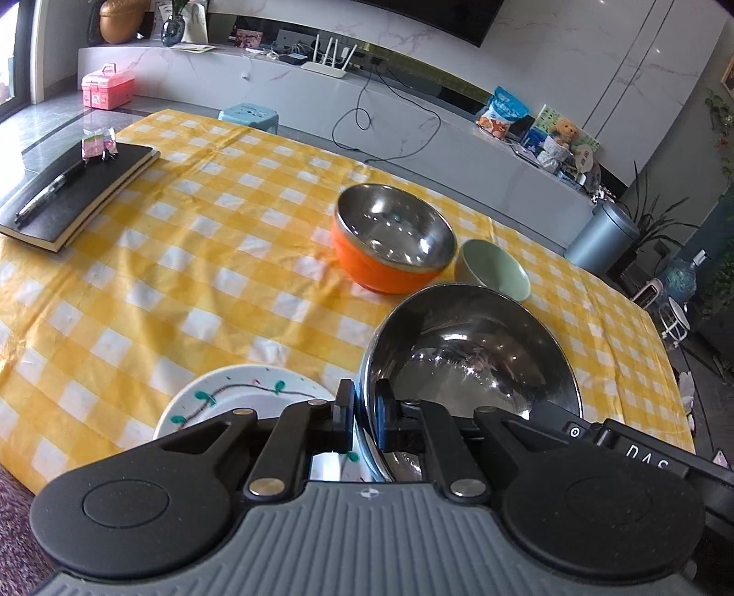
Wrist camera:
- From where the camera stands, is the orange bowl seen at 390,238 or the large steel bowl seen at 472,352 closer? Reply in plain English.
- Depth-wise, of the orange bowl seen at 390,238 and the large steel bowl seen at 472,352, the nearer is the large steel bowl.
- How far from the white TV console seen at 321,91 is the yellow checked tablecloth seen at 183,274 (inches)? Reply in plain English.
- The distance from the yellow checked tablecloth seen at 183,274 to the white TV console seen at 321,91 is 50.4 inches.
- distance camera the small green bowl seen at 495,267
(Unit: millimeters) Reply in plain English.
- The estimated depth of the small green bowl seen at 495,267 from the camera is 383 millimeters.
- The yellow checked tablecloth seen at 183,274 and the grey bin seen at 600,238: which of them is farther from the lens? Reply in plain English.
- Of the pair the yellow checked tablecloth seen at 183,274 and the grey bin seen at 600,238, the one farther out is the grey bin.
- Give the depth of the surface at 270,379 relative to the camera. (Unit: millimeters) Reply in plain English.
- The surface at 270,379 appears at a camera distance of 223 millimeters.
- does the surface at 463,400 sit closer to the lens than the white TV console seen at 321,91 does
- yes
